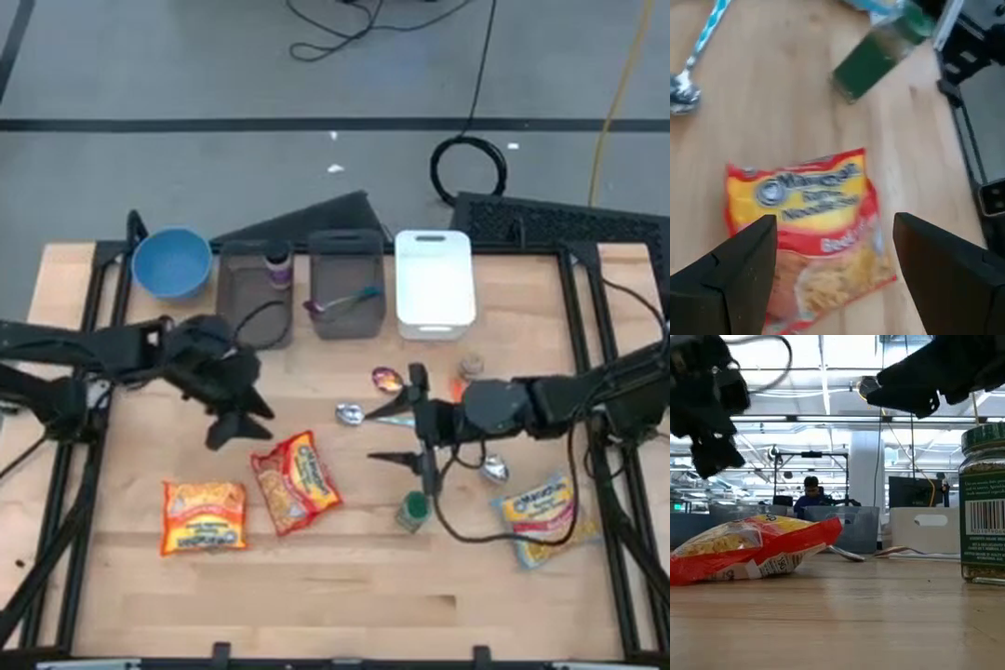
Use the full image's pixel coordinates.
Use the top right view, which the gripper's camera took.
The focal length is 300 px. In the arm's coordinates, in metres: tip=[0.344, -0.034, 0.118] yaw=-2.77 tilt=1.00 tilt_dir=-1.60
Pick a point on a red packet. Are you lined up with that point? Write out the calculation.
Red packet: at (808, 219)
Going straight down, the gripper lands at: (724, 280)
Gap right in the image ≈ 0.039 m
Gap up in the image ≈ 0.036 m
Image right, in the arm's axes = (cos(yaw), sin(yaw)) = (cos(-2.77), sin(-2.77)) = (-0.932, -0.363)
Image up, in the arm's axes = (-sin(yaw), cos(yaw)) = (0.363, -0.932)
Move = gap right × image right + gap up × image up = 0.039 × (-0.932, -0.363) + 0.036 × (0.363, -0.932) = (-0.023, -0.048) m
Goal = tip + move = (0.344, -0.034) + (-0.023, -0.048) = (0.321, -0.082) m
Length of the move = √((-0.023)² + (-0.048)²) = 0.053 m
Lined up (within 0.02 m)? 0.053 ≥ 0.02, so no
